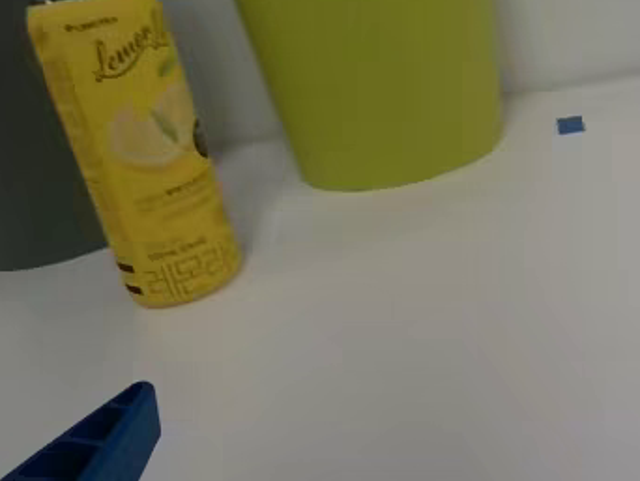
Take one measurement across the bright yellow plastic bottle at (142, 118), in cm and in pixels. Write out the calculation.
Actual size ≈ 6.2 cm
Opposite edges: (70, 144), (192, 101)
Size in pixels = √((192 - 70)² + (144 - 101)²) = 129 px
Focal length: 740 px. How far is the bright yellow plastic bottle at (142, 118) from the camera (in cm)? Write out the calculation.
Depth = focal length · actual size / size in pixels = 740 · 6.2 / 129 = 35.6 cm
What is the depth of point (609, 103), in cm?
56.6
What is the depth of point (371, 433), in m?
0.262
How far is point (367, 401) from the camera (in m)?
0.280
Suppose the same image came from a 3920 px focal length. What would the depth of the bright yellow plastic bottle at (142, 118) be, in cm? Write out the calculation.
Depth = focal length · actual size / size in pixels = 3920 · 6.2 / 129 = 188.4 cm
